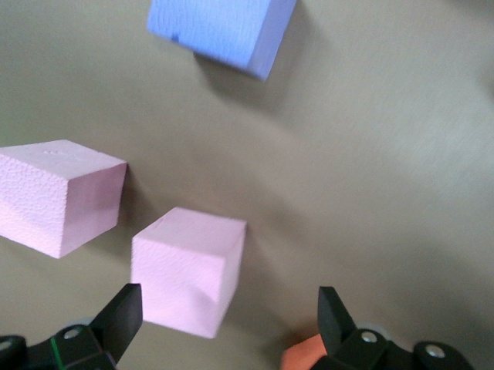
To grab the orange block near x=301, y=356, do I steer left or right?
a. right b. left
a

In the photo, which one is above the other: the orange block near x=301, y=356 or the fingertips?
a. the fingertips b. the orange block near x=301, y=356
a

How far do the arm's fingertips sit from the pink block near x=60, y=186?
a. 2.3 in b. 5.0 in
b

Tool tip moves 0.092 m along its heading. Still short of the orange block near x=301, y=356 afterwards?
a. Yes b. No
b

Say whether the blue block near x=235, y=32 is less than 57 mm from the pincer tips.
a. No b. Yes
a

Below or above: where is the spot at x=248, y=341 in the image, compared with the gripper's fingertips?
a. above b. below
b

